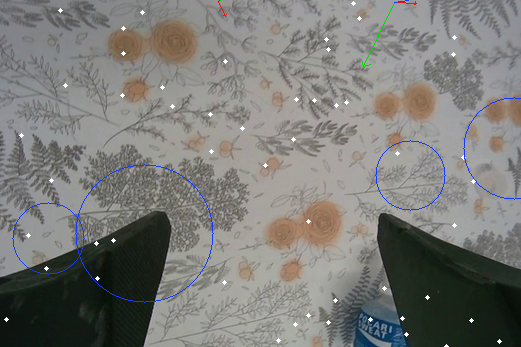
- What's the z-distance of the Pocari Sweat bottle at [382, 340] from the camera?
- About 30.2 cm.
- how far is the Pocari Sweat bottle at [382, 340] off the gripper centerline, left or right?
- Right by 10.1 cm.
